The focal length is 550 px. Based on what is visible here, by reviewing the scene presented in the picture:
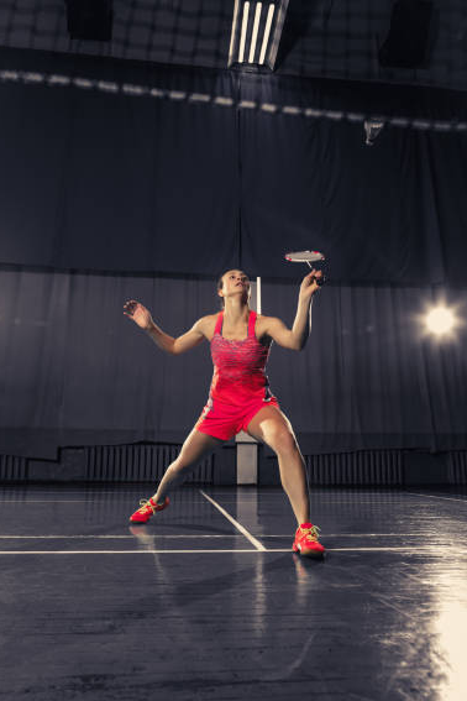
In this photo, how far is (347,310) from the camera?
6957 millimetres

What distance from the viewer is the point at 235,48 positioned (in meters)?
6.42

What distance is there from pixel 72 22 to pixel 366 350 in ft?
16.5

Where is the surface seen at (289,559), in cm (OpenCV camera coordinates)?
(17, 63, 164)

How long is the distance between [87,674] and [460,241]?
22.9 feet

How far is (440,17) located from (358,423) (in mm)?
4686

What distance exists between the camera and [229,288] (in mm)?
2216

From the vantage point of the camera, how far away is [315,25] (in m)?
6.06

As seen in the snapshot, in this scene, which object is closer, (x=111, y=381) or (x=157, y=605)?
(x=157, y=605)

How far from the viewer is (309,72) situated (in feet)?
22.0

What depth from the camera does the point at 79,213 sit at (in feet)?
20.1

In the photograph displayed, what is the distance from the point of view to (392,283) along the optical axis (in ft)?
23.5

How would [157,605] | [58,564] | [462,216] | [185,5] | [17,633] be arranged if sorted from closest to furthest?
[17,633] < [157,605] < [58,564] < [185,5] < [462,216]

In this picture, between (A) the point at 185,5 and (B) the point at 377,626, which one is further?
(A) the point at 185,5

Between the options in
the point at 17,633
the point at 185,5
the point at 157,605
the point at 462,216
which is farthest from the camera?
the point at 462,216

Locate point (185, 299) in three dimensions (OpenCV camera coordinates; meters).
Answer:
(-0.58, -0.62, 6.64)

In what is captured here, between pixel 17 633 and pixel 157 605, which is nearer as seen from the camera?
pixel 17 633

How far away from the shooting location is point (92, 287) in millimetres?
6572

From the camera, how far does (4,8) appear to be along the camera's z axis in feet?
19.3

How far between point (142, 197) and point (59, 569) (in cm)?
537

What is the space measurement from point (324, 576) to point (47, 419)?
508 cm

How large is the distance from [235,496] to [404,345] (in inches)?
138

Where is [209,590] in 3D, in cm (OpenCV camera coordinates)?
(-6, 55, 126)
